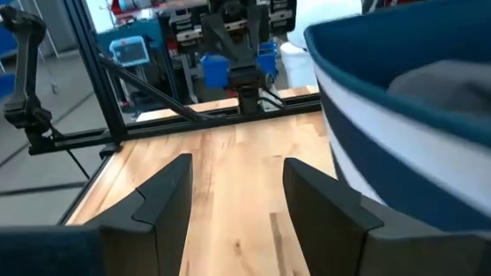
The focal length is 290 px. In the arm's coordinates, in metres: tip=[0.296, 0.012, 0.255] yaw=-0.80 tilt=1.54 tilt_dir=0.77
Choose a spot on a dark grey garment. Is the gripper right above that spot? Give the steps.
Dark grey garment: pixel (450, 85)
Spot straight below the gripper: below the image
Error right in the image ≈ 0.211 m
Error up in the image ≈ 0.171 m
Image right, in the arm's axes = (cos(yaw), sin(yaw)) = (cos(-0.80), sin(-0.80)) = (0.697, -0.717)
Image up, in the arm's axes = (-sin(yaw), cos(yaw)) = (0.717, 0.697)
Move = error right × image right + error up × image up = 0.211 × (0.697, -0.717) + 0.171 × (0.717, 0.697) = (0.270, -0.032) m
New position = tip + move = (0.296, 0.012) + (0.270, -0.032) = (0.566, -0.020) m
Distance to move = √(0.270² + (-0.032)²) = 0.272 m
Lined up (within 0.02 m)? 0.272 ≥ 0.02, so no
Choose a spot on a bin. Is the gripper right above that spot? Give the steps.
Bin: pixel (412, 149)
Spot straight below the gripper: below the image
Error right in the image ≈ 0.093 m
Error up in the image ≈ 0.043 m
Image right, in the arm's axes = (cos(yaw), sin(yaw)) = (cos(-0.80), sin(-0.80)) = (0.697, -0.717)
Image up, in the arm's axes = (-sin(yaw), cos(yaw)) = (0.717, 0.697)
Move = error right × image right + error up × image up = 0.093 × (0.697, -0.717) + 0.043 × (0.717, 0.697) = (0.096, -0.037) m
New position = tip + move = (0.296, 0.012) + (0.096, -0.037) = (0.392, -0.025) m
Distance to move = √(0.096² + (-0.037)²) = 0.103 m
Lined up (within 0.02 m)? 0.103 ≥ 0.02, so no
